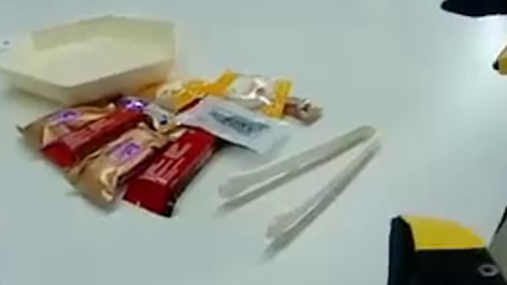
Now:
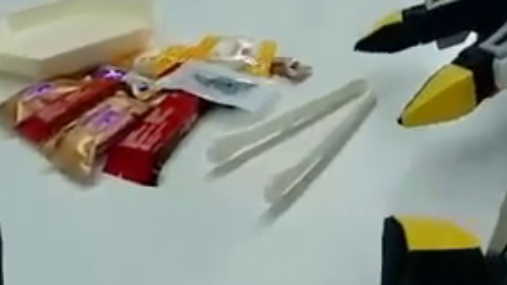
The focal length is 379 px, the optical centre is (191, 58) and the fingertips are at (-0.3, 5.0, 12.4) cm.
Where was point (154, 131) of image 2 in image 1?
[172, 166]
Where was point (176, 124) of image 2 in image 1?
[192, 160]
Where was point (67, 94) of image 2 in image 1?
[91, 121]
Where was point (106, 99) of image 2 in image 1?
[128, 131]
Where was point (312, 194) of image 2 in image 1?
[313, 232]
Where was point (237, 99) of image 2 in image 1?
[250, 139]
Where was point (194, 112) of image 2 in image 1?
[209, 148]
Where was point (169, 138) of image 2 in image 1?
[185, 173]
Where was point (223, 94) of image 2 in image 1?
[237, 133]
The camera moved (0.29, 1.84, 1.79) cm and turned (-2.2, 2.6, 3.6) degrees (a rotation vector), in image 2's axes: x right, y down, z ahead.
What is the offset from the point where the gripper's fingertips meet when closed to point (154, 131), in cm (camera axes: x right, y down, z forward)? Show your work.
In image 1: (172, 166)
Lens distortion: too large to triangulate
Depth by eye ≈ 22.8 cm
Right of the camera = (x - centre x) × depth / focal length = (154 - 191) × 22.8 / 379 = -2.2 cm
Down from the camera = (y - centre y) × depth / focal length = (131 - 58) × 22.8 / 379 = 4.4 cm
From the fingertips = (right, down, depth) - fingertips = (-2.2, 4.4, 22.8) - (-0.3, 5.0, 12.4) = (-1.9, -0.6, 10.4) cm
Between the fingers? no
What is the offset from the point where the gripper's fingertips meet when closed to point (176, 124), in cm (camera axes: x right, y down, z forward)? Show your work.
In image 1: (192, 160)
Lens distortion: too large to triangulate
Depth by eye ≈ 23.5 cm
Right of the camera = (x - centre x) × depth / focal length = (176 - 191) × 23.5 / 379 = -0.9 cm
Down from the camera = (y - centre y) × depth / focal length = (124 - 58) × 23.5 / 379 = 4.1 cm
From the fingertips = (right, down, depth) - fingertips = (-0.9, 4.1, 23.5) - (-0.3, 5.0, 12.4) = (-0.6, -0.9, 11.1) cm
Between the fingers? no
